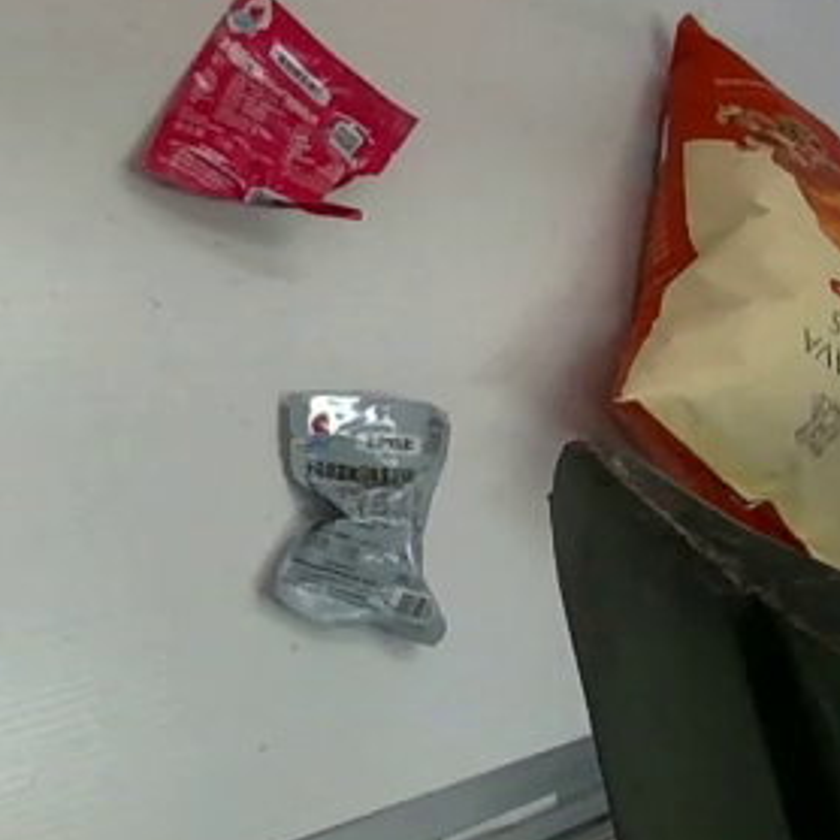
Width across the pink packet at pixel column 276, row 116, please. [mm]
Answer:
approximately 82 millimetres
how far is the pink packet at pixel column 276, row 116 from the silver packet at pixel column 361, row 515 in real life
[mm]
Answer:
approximately 156 millimetres
